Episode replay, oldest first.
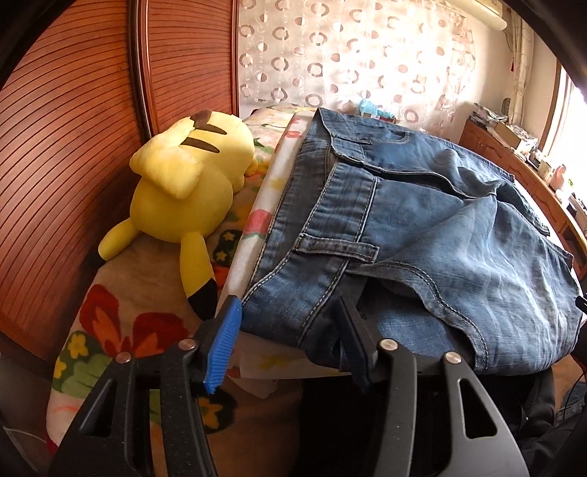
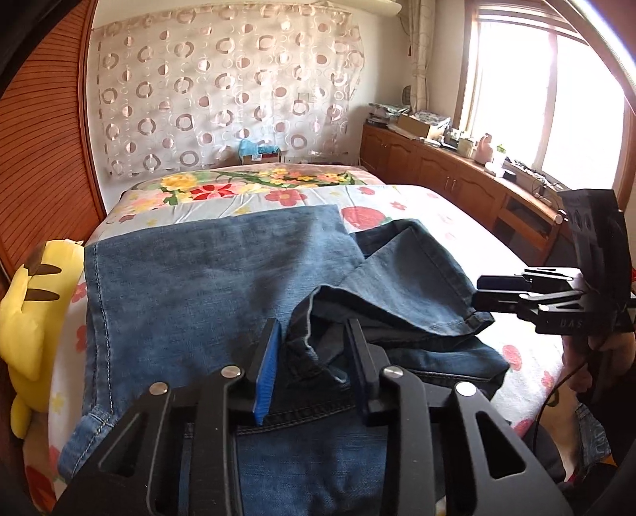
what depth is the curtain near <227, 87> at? 144.5 cm
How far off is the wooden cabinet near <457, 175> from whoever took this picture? 128.7 cm
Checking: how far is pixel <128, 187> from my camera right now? 158.2 cm
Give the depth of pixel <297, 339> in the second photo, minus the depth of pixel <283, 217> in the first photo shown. -5.7 cm
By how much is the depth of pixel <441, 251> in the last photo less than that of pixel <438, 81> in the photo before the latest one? 106.6 cm
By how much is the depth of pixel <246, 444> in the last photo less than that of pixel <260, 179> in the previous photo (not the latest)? 50.7 cm
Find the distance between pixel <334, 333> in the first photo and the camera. 11.0 cm
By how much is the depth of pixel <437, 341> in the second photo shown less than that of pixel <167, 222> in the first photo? 21.9 cm
